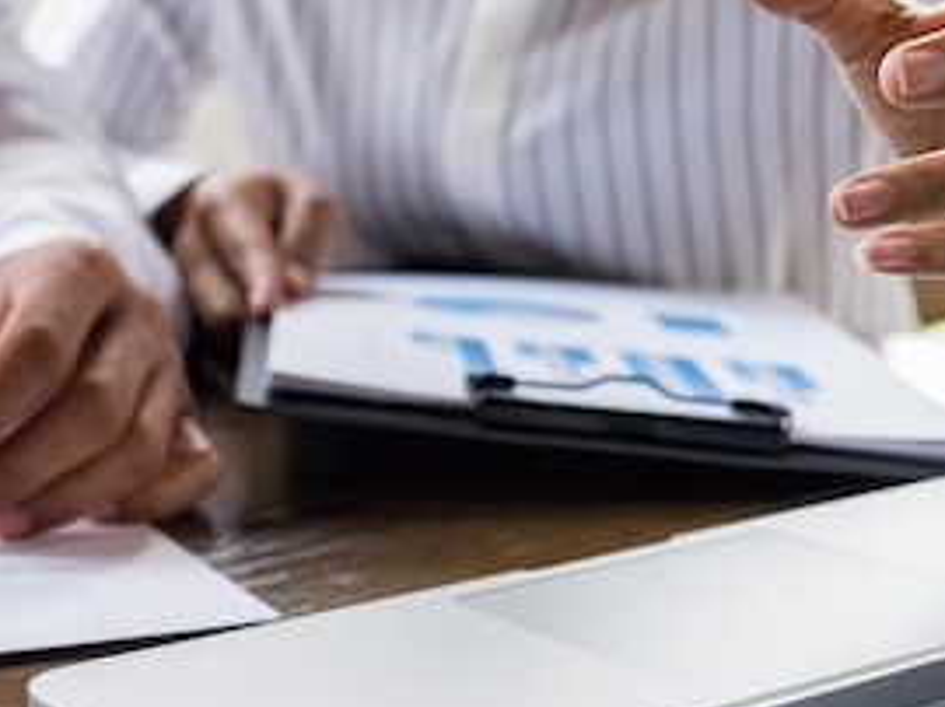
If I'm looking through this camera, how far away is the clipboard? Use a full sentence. Relative to the camera, the clipboard sits at a depth of 87.0 cm.
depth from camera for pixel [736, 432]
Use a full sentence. From the viewpoint of this photo, pixel [736, 432] is 84.6 cm away.
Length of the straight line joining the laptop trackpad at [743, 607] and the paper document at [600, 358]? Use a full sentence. The straight-line distance between the laptop trackpad at [743, 607] and the paper document at [600, 358] is 22.7 cm.
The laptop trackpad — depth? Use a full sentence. The range from the camera to the laptop trackpad is 69.3 cm.
